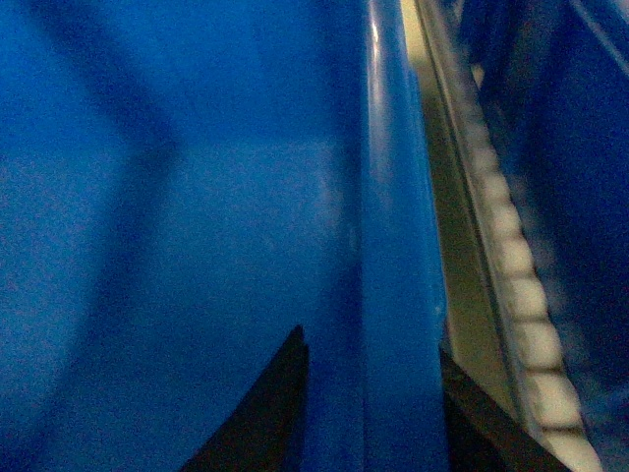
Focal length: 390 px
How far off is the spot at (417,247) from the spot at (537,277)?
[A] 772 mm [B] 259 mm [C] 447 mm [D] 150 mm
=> [B]
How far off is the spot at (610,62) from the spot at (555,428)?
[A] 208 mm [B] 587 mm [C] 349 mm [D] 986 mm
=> [A]
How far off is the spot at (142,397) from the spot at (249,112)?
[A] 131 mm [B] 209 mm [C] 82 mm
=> [B]
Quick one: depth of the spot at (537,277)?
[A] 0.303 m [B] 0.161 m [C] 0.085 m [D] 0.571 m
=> [A]
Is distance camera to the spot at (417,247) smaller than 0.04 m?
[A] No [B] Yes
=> [A]
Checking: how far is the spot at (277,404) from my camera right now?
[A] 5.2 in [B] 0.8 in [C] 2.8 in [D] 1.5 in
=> [C]
